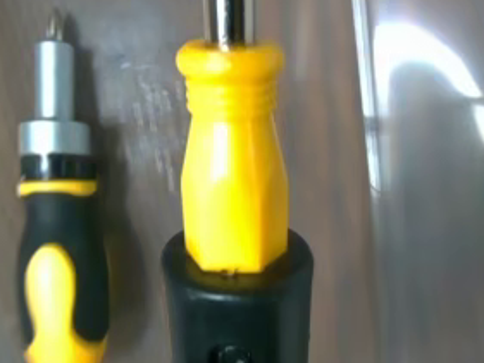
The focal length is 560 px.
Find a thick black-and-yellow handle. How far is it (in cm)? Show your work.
Pixel: (62, 255)
Opposite edges: (18, 271), (107, 271)
Size in the image = 107 - 18 = 89 px
Physical size: about 2.8 cm
Distance = focal length * physical size / size in the image = 560 * 2.8 / 89 = 17.6 cm
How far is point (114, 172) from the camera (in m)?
0.200
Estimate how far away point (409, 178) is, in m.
0.218
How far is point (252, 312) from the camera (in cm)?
6.5
